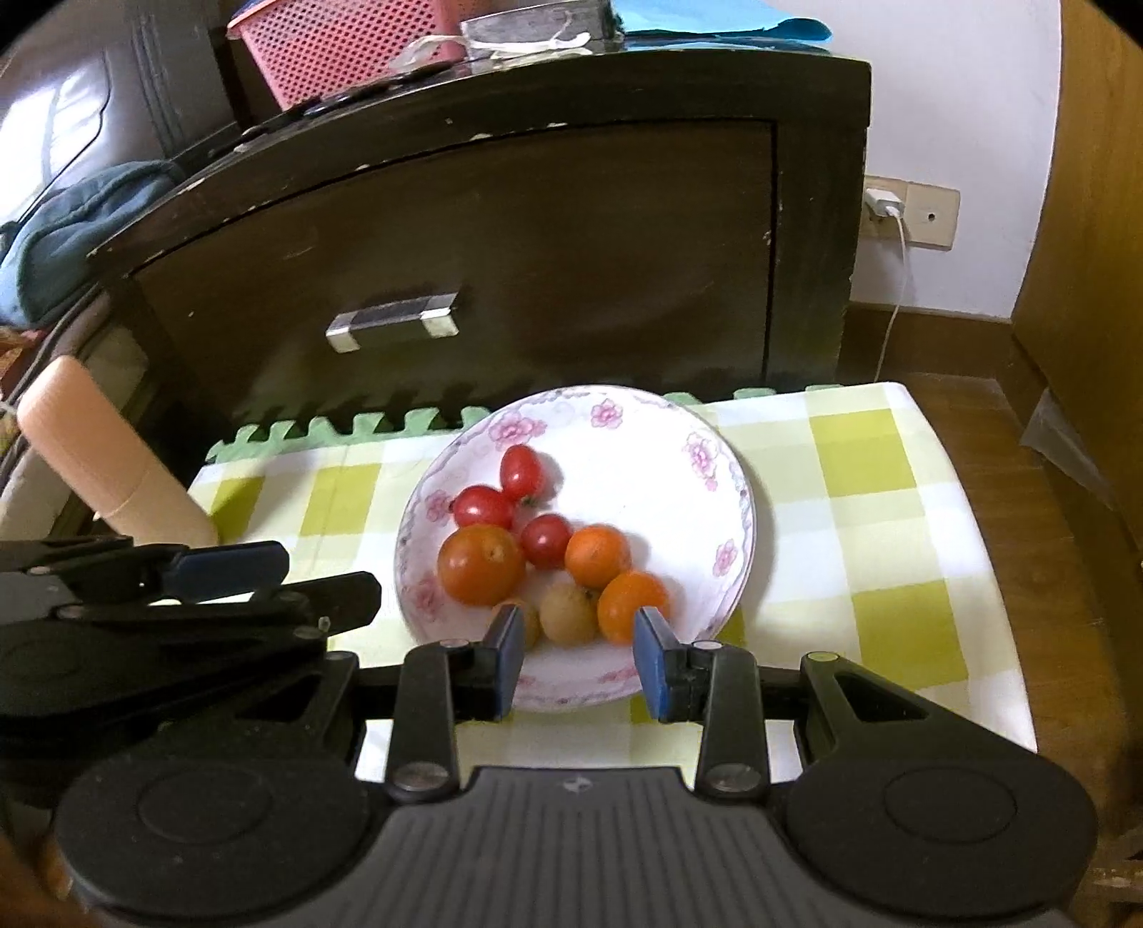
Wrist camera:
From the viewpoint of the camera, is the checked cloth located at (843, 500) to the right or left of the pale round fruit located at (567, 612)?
right
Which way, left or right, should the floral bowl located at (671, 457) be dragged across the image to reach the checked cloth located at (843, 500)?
right
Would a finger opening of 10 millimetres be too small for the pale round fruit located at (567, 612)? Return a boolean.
true
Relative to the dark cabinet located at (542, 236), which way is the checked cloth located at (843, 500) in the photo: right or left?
right
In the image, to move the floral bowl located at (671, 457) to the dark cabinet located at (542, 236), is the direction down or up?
up
